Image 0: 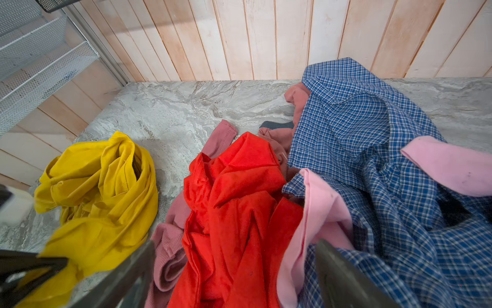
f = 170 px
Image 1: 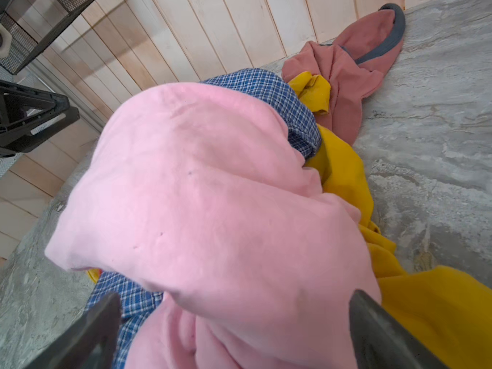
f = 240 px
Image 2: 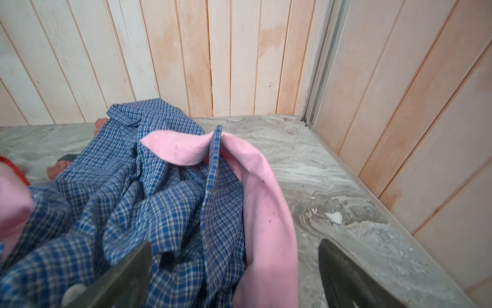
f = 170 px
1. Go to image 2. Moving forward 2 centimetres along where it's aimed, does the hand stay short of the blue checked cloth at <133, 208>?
Yep
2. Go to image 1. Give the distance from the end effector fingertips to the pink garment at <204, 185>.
4.6 centimetres
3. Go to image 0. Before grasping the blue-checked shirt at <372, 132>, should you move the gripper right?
Yep
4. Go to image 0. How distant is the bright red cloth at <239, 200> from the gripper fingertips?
9.1 centimetres
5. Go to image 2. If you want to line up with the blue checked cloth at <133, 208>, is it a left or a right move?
Left
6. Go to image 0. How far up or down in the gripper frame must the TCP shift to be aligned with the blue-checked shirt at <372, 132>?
Up: 0.8 centimetres
